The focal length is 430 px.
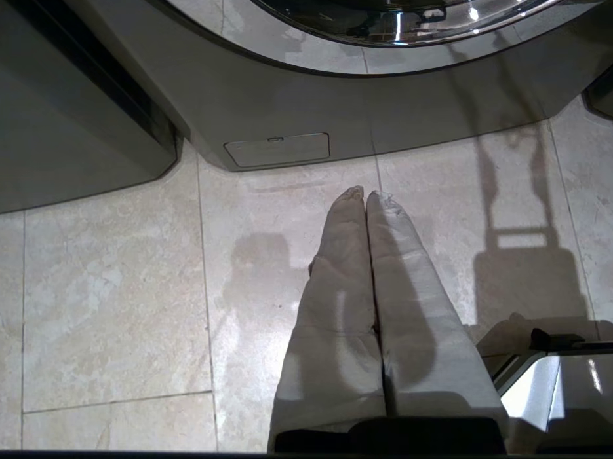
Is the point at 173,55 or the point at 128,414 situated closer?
the point at 173,55

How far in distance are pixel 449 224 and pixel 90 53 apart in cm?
60.2

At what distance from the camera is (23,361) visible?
78.6 centimetres

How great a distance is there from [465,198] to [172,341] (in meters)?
0.583

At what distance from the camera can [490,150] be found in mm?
783

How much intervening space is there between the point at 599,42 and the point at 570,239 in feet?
1.139

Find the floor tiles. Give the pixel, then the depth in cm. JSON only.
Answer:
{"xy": [101, 308], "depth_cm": 78.6}

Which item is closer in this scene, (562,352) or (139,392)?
(562,352)

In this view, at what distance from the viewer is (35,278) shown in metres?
0.805

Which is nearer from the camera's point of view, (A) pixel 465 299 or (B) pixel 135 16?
(B) pixel 135 16

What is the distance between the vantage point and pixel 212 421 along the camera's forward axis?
2.404ft

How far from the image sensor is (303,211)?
2.587ft

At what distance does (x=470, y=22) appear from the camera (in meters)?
0.431

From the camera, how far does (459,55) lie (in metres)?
0.480

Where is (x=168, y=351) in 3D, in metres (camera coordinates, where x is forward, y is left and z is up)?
(0.763, 0.242, -0.216)

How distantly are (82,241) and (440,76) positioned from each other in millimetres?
678

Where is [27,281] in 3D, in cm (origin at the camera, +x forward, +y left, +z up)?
(80.6, 51.0, -9.7)

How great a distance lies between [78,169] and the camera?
2.282 feet
